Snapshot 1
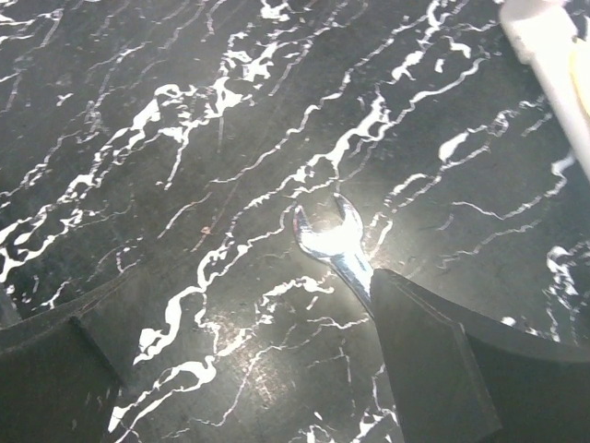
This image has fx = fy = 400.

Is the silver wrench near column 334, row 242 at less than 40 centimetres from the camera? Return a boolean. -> true
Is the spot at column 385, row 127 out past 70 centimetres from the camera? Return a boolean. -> false
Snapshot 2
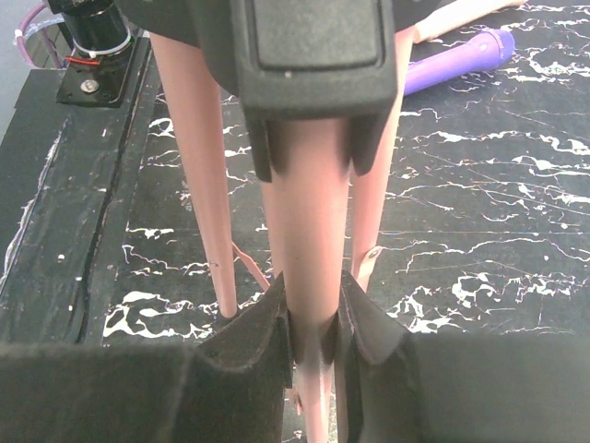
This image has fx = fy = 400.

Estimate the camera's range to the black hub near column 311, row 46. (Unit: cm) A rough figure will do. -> 6
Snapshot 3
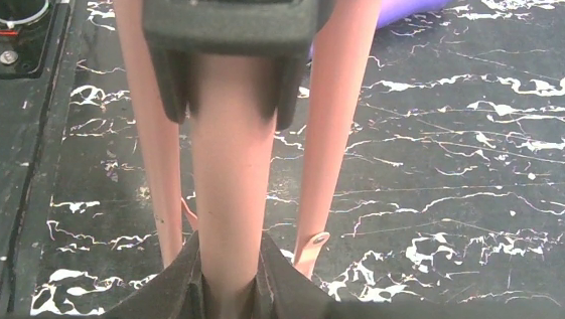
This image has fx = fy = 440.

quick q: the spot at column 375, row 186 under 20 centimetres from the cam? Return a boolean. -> false
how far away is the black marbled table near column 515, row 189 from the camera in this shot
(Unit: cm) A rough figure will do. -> 42
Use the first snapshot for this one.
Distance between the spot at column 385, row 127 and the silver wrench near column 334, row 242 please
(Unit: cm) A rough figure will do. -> 10
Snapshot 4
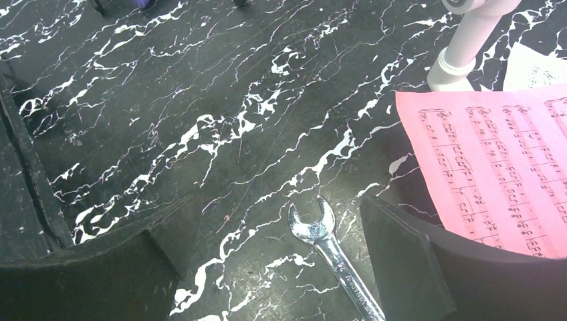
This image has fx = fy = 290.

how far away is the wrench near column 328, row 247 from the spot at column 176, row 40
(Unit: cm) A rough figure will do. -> 34
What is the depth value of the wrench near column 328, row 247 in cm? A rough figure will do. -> 28
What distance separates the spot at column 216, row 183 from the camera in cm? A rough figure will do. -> 33
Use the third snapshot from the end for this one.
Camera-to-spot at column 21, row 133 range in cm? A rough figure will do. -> 45
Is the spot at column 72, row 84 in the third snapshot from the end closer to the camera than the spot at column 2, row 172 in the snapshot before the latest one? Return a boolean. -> false
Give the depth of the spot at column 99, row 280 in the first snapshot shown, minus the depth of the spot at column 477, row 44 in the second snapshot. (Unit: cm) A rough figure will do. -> -18
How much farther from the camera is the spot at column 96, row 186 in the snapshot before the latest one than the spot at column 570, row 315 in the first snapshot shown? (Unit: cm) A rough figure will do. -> 12
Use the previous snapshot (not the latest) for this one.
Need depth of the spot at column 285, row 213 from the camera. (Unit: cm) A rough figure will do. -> 39
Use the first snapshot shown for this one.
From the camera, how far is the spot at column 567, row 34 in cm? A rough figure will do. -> 27
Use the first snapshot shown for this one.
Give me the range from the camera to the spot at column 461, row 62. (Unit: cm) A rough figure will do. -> 31
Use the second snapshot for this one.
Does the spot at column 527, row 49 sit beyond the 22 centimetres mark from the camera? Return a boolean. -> true
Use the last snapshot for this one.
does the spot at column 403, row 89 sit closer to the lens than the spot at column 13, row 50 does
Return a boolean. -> true
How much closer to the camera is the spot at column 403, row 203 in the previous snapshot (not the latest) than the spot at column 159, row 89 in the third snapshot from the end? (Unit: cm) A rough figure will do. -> 8
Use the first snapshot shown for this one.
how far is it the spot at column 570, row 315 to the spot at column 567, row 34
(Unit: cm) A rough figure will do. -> 18
